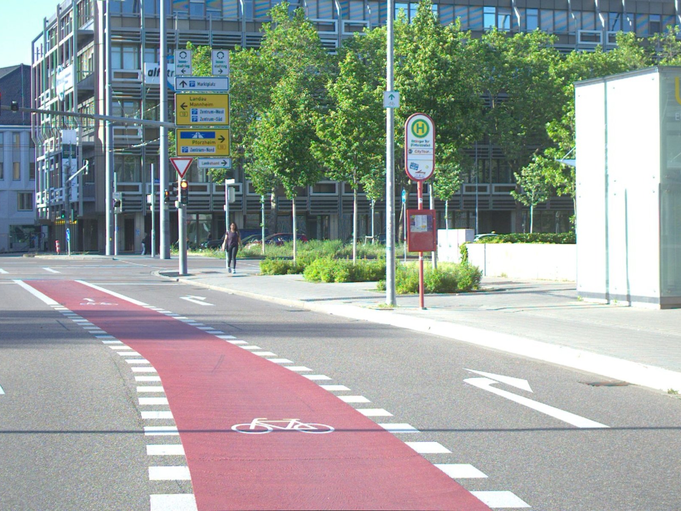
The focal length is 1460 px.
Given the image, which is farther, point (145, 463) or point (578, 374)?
point (578, 374)

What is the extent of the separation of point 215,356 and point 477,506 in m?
9.81

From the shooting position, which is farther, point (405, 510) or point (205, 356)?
point (205, 356)

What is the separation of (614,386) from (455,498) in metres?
6.80

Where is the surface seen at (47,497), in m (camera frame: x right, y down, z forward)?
(-1.65, 1.35, 8.19)

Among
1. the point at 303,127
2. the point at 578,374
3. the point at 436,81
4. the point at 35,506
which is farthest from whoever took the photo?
the point at 303,127

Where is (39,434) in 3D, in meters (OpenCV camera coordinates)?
(-2.20, 1.30, 10.66)

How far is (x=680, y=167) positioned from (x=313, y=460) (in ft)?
55.4

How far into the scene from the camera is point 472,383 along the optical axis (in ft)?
48.9

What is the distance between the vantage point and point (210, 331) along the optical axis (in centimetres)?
2175

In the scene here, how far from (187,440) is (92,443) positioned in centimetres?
67

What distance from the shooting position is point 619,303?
88.4 feet

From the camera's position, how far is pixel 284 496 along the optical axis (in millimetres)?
8329

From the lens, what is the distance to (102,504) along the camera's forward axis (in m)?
7.99

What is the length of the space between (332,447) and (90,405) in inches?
116

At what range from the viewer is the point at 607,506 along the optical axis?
27.0ft

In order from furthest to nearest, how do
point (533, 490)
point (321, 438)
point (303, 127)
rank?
1. point (303, 127)
2. point (321, 438)
3. point (533, 490)

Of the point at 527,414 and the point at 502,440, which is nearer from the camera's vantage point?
the point at 502,440

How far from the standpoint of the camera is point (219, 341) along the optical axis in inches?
783

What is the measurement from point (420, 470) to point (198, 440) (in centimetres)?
191

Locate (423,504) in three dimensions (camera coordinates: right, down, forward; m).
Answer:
(0.47, 1.39, 8.19)

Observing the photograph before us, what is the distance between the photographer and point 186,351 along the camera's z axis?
59.5ft

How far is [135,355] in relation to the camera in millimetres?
17405
